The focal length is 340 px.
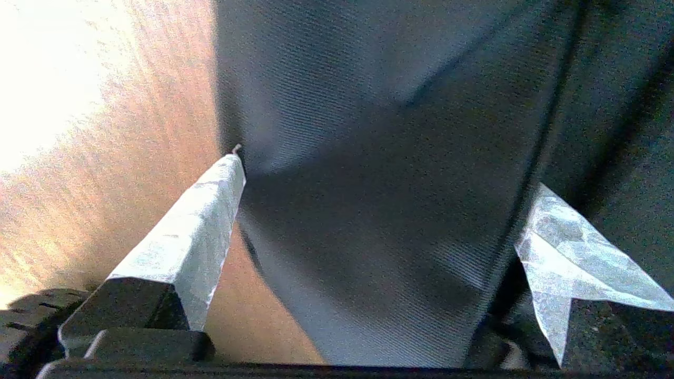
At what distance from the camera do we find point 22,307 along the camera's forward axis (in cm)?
29.6

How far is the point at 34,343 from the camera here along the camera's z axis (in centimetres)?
27.5

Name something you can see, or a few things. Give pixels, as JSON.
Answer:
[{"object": "bag", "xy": [400, 185]}]

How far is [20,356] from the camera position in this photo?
0.269 metres

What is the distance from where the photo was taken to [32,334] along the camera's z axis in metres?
0.277
